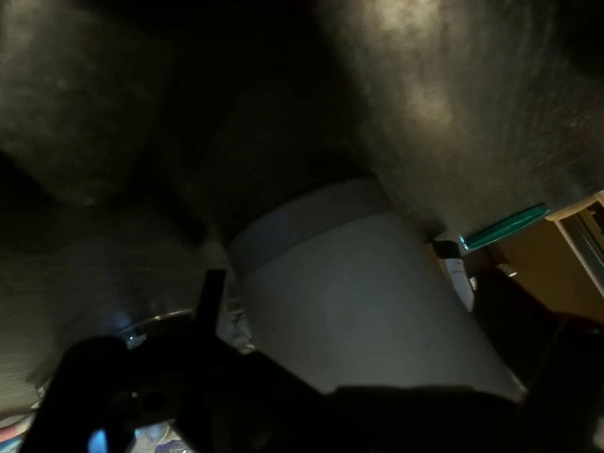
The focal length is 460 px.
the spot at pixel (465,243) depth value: 18 in
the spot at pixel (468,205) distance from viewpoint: 11 in
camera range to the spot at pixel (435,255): 15 in
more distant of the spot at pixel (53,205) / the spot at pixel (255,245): the spot at pixel (255,245)
